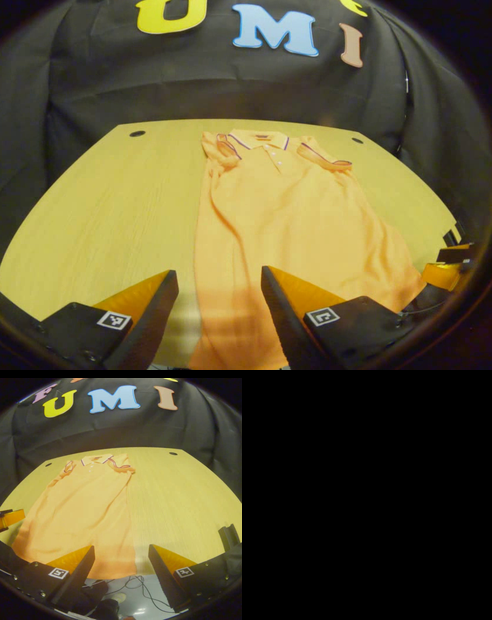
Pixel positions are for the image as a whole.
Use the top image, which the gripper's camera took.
A straight line from the table at pixel column 106, row 206 to the surface at column 73, row 229 would be 8.1 cm long.
The surface at column 360, row 191 and the surface at column 291, row 259 are 26.7 cm apart.
Taking depth into account, the surface at column 218, row 66 and the surface at column 221, row 300 are 82.0 cm apart.
From the surface at column 156, row 128 to the surface at column 235, row 153 it is 40.1 cm.
The table at pixel column 106, row 206 lies at roughly 26.0 cm from the camera.
Between the surface at column 156, row 128 and the surface at column 360, row 191, the nearer to the camera turns out to be the surface at column 360, row 191.
Of the surface at column 218, row 66 and the surface at column 221, row 300, the more distant from the viewpoint is the surface at column 218, row 66.
